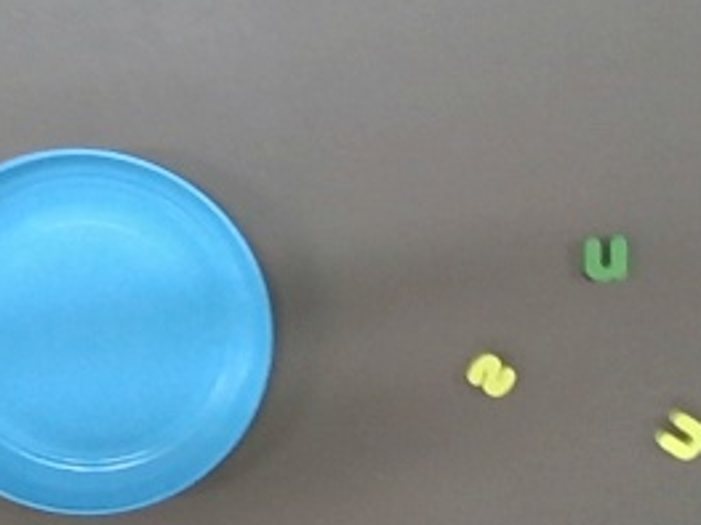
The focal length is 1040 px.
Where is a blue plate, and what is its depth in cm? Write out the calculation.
Pixel: (81, 321)
Edge pixels: (81, 150), (81, 513)
Size in the image = 513 - 150 = 363 px
Physical size ≈ 19.6 cm
Distance = focal length * physical size / size in the image = 1040 * 19.6 / 363 = 56.2 cm
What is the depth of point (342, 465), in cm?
58.9
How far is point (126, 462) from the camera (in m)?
0.570
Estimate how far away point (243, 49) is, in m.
0.539
